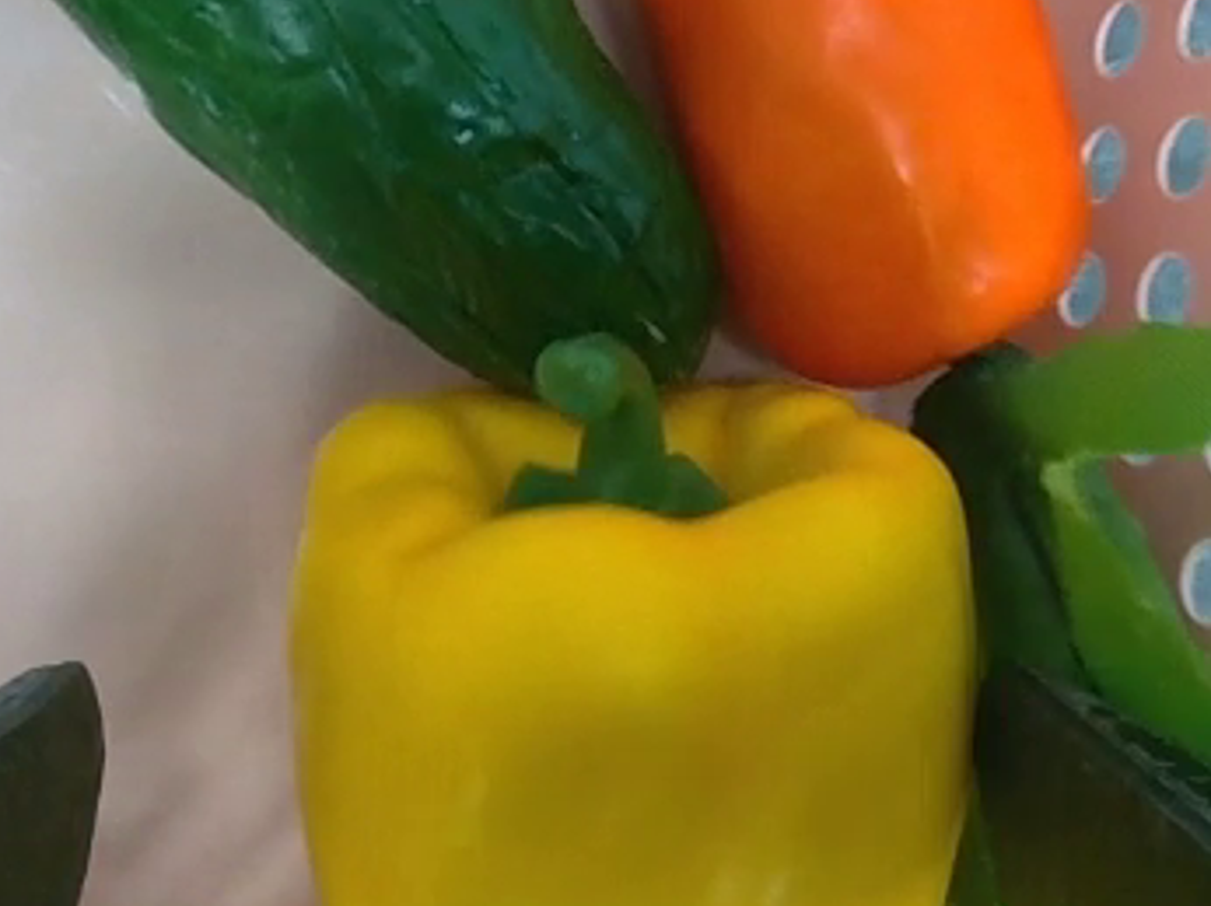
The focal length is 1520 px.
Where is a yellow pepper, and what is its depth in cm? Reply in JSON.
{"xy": [628, 589], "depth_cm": 12.5}
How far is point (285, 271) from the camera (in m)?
0.18
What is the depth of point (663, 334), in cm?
15.6
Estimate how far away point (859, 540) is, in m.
0.13
